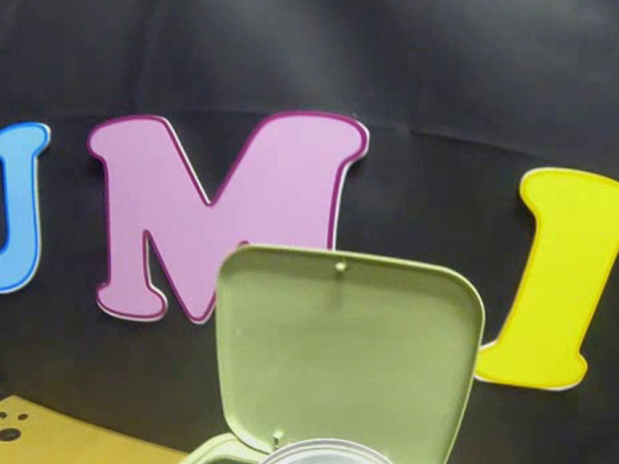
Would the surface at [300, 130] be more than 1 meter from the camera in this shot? no
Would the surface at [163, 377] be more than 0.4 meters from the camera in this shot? yes
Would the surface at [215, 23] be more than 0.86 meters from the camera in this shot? no
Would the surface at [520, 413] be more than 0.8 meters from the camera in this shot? no
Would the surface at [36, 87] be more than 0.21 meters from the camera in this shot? yes
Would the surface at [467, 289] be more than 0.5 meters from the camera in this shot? no
